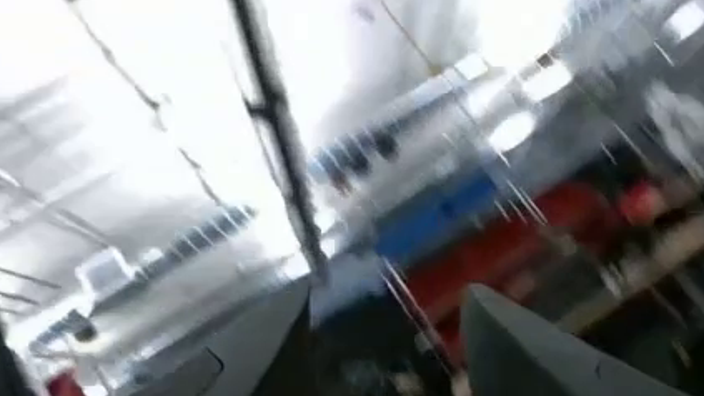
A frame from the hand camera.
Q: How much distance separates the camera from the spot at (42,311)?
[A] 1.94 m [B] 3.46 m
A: B
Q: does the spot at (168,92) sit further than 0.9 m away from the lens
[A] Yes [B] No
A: A
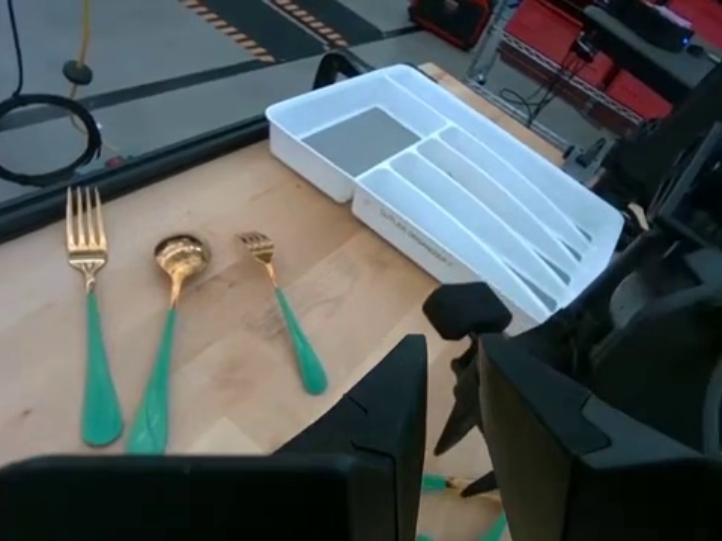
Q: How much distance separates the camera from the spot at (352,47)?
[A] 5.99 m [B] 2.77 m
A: B
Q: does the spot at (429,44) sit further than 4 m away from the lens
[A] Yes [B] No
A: B
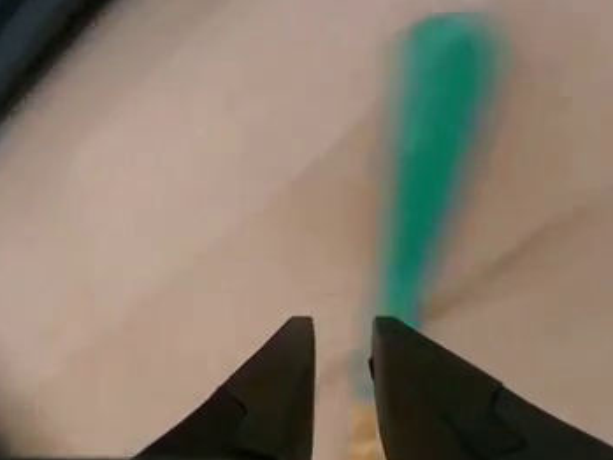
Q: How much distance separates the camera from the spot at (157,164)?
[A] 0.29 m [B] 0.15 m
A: B
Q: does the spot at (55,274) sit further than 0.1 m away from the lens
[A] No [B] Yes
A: B
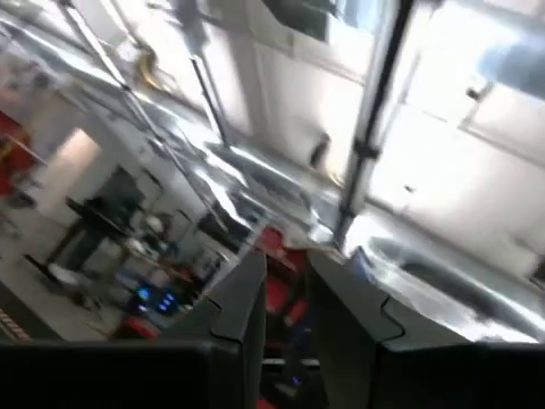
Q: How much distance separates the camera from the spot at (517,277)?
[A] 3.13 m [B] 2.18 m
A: A
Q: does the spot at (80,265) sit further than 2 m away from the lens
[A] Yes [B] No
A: A
